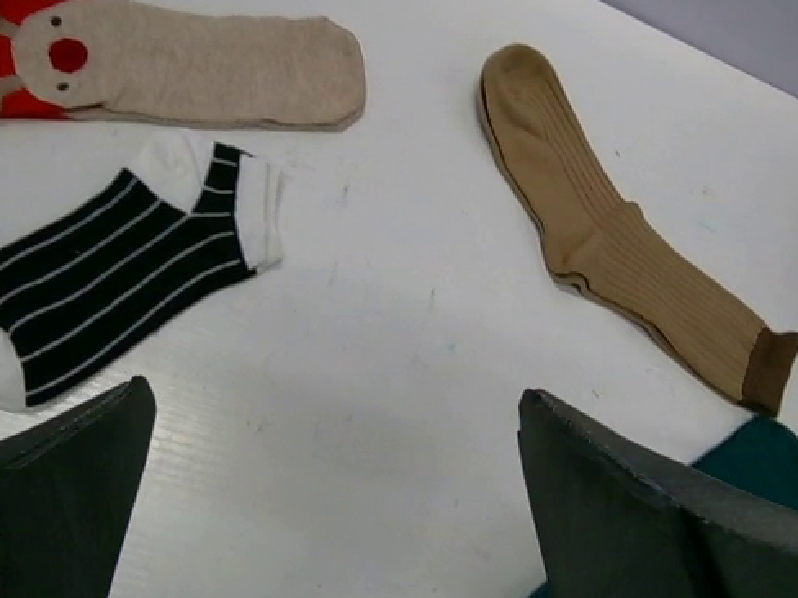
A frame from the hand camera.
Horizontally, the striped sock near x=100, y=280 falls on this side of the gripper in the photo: left
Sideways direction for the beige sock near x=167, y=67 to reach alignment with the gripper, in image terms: right.
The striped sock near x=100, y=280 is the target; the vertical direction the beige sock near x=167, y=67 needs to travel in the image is down.
